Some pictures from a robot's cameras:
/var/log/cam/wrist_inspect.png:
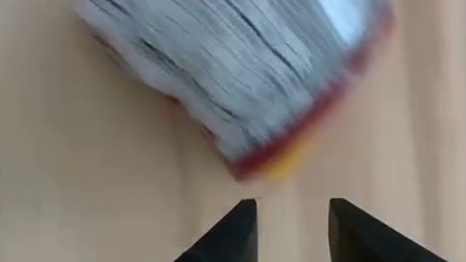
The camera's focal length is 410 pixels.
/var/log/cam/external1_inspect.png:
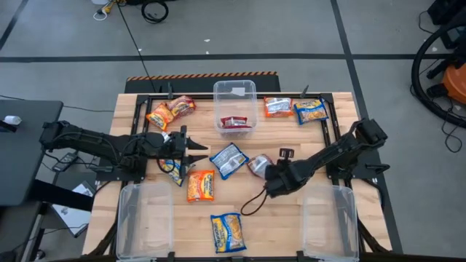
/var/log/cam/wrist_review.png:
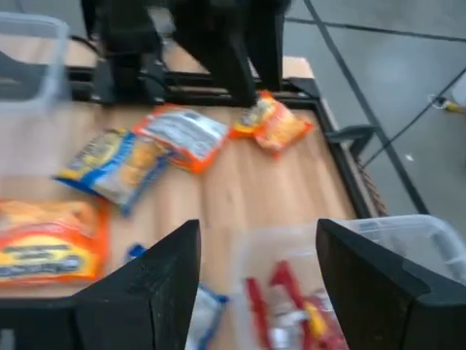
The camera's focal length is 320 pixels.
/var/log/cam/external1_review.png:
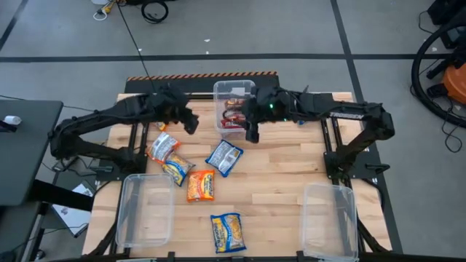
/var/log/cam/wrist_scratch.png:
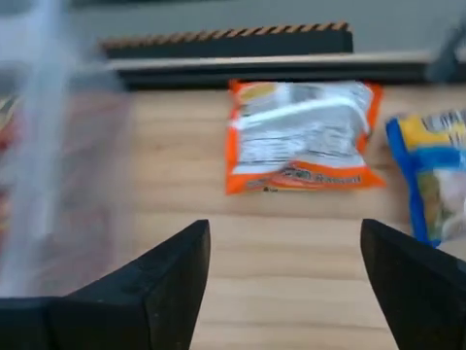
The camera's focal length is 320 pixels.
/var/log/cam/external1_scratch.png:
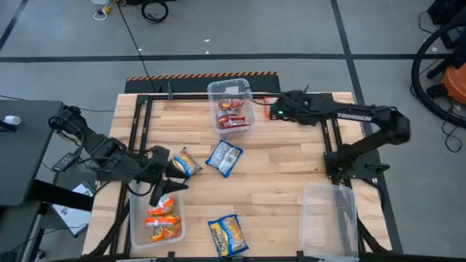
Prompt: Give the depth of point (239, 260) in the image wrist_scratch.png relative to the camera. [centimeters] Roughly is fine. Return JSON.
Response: {"result_cm": 28}

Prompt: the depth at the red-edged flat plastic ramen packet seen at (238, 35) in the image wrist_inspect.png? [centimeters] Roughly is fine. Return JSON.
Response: {"result_cm": 11}

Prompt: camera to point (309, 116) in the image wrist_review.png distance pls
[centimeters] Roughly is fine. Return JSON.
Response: {"result_cm": 64}

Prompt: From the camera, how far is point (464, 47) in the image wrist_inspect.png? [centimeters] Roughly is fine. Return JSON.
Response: {"result_cm": 21}

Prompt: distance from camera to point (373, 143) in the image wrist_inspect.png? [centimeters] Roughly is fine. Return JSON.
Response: {"result_cm": 19}

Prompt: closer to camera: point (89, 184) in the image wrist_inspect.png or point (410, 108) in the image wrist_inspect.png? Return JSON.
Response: {"result": "point (89, 184) in the image wrist_inspect.png"}

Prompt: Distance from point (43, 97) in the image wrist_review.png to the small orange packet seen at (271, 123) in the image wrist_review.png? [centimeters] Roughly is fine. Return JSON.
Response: {"result_cm": 35}

